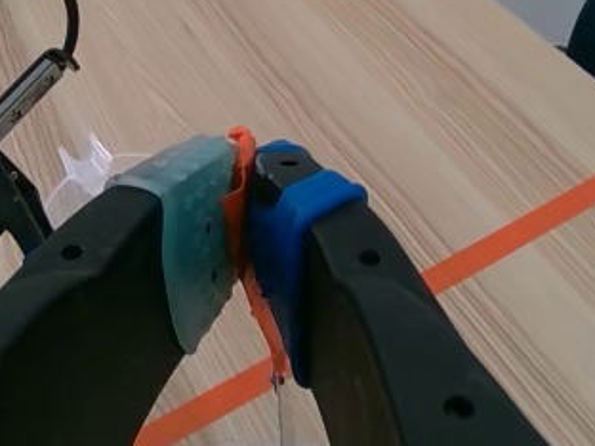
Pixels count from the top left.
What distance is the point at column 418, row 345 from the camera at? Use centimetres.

7.5 centimetres

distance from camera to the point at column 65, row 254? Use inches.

3.5 inches

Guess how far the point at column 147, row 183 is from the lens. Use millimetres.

104 millimetres

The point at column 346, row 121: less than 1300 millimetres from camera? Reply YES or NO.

YES

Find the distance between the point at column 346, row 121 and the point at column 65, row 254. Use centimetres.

53.4 centimetres

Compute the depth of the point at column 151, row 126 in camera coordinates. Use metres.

0.626 metres

